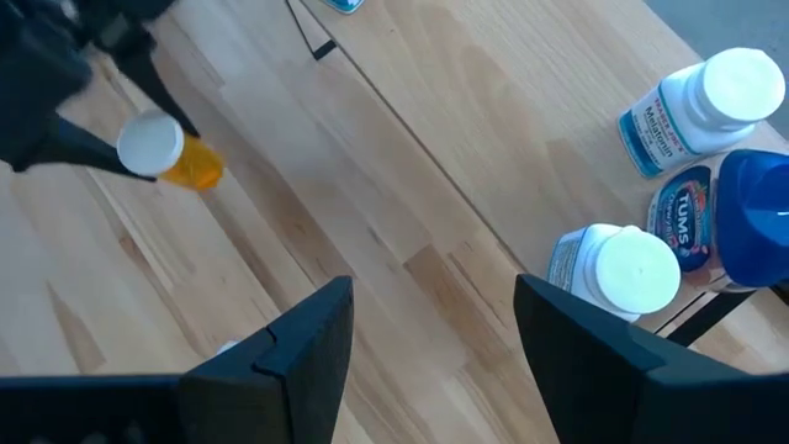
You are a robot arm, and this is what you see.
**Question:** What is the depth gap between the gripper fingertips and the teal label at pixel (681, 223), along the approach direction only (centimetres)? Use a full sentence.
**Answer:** Counting only the direction the gripper points, the teal label at pixel (681, 223) is ahead of the jaw tips by 11.7 centimetres.

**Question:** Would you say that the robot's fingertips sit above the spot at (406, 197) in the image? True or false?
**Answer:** False.

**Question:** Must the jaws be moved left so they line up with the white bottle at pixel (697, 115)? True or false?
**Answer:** False.

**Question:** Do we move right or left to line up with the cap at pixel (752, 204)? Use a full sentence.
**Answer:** The cap at pixel (752, 204) is positioned to the gripper's right.

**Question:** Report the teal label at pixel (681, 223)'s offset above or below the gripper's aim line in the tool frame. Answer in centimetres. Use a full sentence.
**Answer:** The gripper's vertical error to the teal label at pixel (681, 223), expressed in its own frame, is 2.4 centimetres down.

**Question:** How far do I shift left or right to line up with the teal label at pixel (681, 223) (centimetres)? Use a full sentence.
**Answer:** The lateral offset of the teal label at pixel (681, 223) from the gripper fingertips is 15.0 centimetres to the right.

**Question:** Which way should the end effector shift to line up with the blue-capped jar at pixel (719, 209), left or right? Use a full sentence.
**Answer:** To grasp the blue-capped jar at pixel (719, 209), the jaws have to slide right.

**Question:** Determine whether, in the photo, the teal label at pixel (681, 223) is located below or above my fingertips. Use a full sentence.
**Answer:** The teal label at pixel (681, 223) appears above the fingertips in the photo.

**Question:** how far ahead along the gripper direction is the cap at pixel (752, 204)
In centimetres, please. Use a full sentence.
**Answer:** Along the tool axis, the cap at pixel (752, 204) sits beyond the tool tip by 8.0 centimetres.

